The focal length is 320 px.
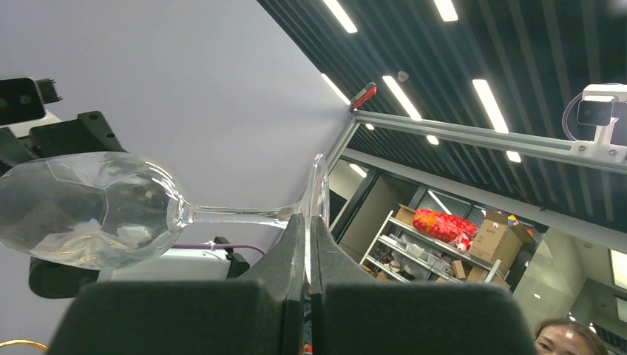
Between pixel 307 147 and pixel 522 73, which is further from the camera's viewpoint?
pixel 522 73

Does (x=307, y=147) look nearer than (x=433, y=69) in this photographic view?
Yes

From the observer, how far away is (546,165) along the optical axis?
317.9cm

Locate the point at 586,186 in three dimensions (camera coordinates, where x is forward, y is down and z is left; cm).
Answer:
(307.6, 5.1, -266.6)

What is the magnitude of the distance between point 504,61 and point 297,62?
1.929 metres

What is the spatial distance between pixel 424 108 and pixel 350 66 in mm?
928

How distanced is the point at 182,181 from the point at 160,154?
3.30 inches

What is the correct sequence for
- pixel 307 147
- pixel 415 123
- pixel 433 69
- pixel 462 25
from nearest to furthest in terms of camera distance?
pixel 415 123 → pixel 307 147 → pixel 462 25 → pixel 433 69

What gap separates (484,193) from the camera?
4.319 meters

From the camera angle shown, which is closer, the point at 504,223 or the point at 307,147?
the point at 307,147

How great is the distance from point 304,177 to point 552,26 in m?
1.799

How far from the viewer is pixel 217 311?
31mm

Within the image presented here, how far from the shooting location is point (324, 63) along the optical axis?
3.825m

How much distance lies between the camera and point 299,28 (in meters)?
3.521

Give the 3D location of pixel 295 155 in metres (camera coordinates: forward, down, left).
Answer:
(0.960, -0.076, 0.059)

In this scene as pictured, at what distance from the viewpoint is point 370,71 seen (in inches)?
132.80

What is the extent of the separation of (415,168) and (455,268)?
181.8 cm

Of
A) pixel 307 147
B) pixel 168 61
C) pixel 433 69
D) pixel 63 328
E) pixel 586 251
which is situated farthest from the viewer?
pixel 586 251

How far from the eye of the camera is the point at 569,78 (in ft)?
6.516

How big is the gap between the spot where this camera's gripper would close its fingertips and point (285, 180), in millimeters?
818

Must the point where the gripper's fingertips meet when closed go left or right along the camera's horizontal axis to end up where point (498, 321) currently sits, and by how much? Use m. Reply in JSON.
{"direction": "right", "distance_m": 0.020}

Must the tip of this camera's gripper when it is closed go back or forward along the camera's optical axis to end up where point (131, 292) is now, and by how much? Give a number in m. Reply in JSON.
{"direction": "back", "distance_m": 0.116}

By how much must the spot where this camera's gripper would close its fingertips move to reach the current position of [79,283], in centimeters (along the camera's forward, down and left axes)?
(21.6, 10.1, 27.2)

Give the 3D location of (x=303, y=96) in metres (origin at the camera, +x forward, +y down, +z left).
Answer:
(0.924, -0.245, 0.033)

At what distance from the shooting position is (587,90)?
0.504 meters

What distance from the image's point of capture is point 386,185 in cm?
502.5

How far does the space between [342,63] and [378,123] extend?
2.871 meters
